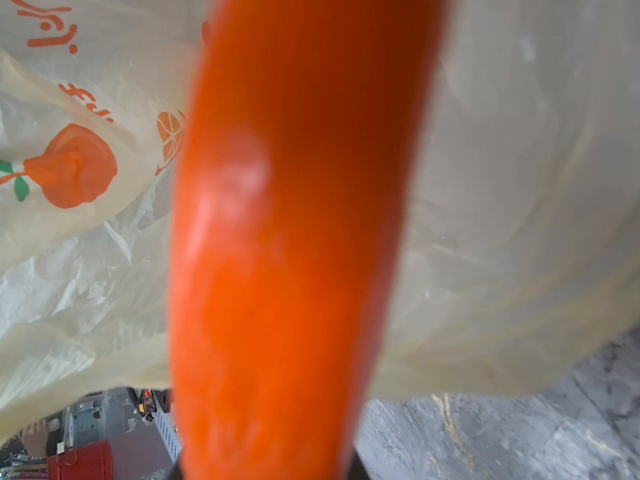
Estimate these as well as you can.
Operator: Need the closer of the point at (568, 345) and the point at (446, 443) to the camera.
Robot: The point at (568, 345)
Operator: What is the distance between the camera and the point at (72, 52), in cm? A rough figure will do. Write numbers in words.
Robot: Twelve centimetres
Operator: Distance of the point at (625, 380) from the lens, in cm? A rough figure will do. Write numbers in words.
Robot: Fourteen centimetres
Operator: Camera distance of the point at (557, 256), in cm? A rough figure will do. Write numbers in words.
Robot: Fifteen centimetres
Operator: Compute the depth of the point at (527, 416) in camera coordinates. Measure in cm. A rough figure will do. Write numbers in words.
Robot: Sixteen centimetres
